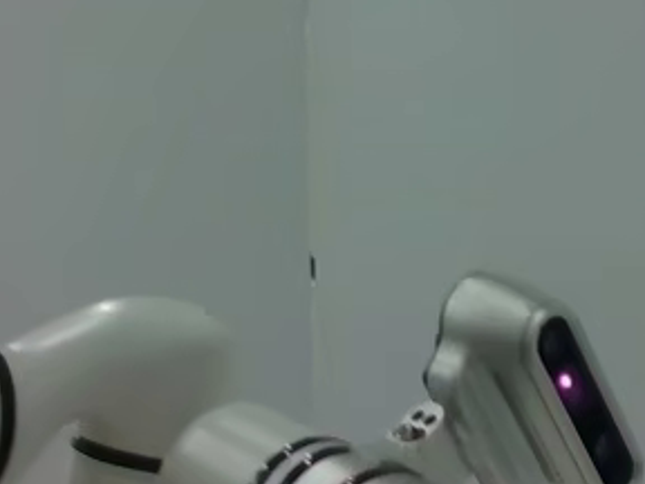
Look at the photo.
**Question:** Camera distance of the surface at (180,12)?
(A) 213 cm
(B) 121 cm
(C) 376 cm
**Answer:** (B)

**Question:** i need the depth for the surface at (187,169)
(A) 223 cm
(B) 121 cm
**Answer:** (B)

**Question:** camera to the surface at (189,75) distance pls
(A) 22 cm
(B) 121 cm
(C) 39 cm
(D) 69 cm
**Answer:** (B)

